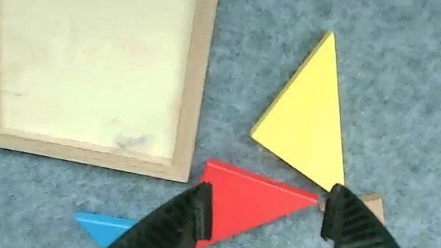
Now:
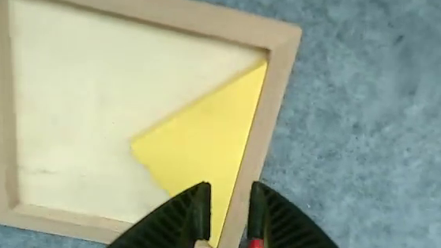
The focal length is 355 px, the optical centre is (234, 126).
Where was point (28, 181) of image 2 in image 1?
[10, 105]
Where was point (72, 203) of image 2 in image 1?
[47, 126]
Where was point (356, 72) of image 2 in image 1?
out of view
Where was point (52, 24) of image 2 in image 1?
out of view
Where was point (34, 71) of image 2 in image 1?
[16, 3]
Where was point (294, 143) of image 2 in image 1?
[234, 63]
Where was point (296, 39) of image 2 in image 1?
out of view
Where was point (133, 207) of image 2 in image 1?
[99, 128]
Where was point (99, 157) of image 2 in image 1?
[70, 80]
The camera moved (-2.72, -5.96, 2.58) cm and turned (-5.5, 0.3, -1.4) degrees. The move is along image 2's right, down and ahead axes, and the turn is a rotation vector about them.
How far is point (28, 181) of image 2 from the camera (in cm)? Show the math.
In image 1: (10, 105)
Lens distortion: small
Corrected for the turn = (10, 105) rotated by (5.5, -0.3, 1.4) degrees = (6, 65)
Shift in y = 65 - 181 = -116 px
Pixels from centre = 65 - 126 = -61 px
Depth = (focal length * move down - pixels from centre * move ahead) / shift = (355 * (-5.96) - (-61) * 2.58) / (-116) = (-2115.8 - (-157.38)) / (-116) = -1958.42 / (-116) = 16.9 cm
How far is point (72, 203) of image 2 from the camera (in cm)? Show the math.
In image 1: (47, 126)
Lens distortion: small
Corrected for the turn = (47, 126) rotated by (5.5, -0.3, 1.4) degrees = (44, 87)
Shift in y = 87 - 203 = -116 px
Pixels from centre = 87 - 126 = -39 px
Depth = (focal length * move down - pixels from centre * move ahead) / shift = (355 * (-5.96) - (-39) * 2.58) / (-116) = (-2115.8 - (-100.62)) / (-116) = -2015.18 / (-116) = 17.4 cm
